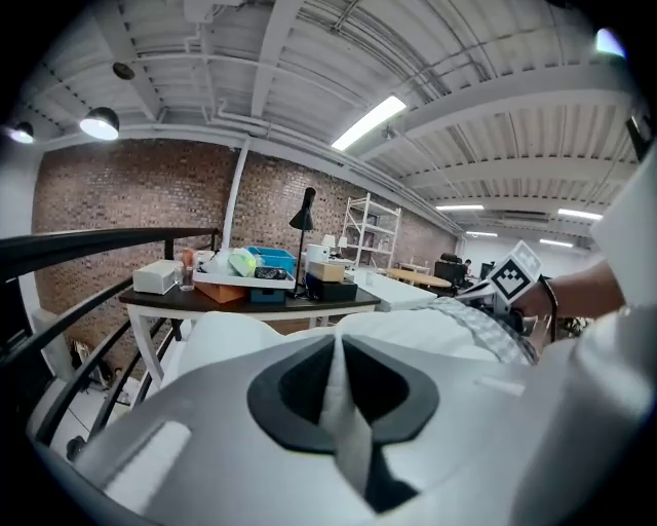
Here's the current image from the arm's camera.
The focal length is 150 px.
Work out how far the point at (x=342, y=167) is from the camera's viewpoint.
298.1 centimetres.
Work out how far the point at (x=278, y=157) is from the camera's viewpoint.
239.1 centimetres.
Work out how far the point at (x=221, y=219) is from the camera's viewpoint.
217.7 centimetres.
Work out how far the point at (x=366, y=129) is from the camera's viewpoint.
145.0 centimetres.
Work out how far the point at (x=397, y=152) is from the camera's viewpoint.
253.3 centimetres.
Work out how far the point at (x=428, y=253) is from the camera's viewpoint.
499.3 centimetres.
